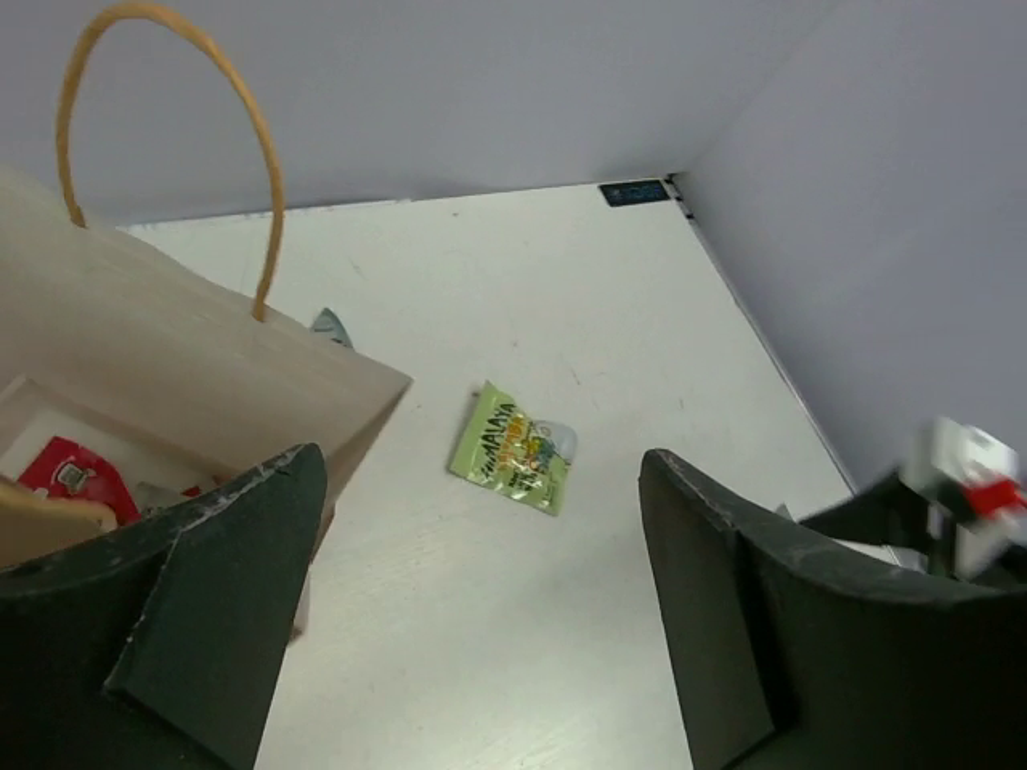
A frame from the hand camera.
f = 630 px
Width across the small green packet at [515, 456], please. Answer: 10.0 cm
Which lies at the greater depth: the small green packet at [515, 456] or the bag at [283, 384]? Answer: The small green packet
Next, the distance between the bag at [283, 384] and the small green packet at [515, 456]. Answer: 31.6 cm
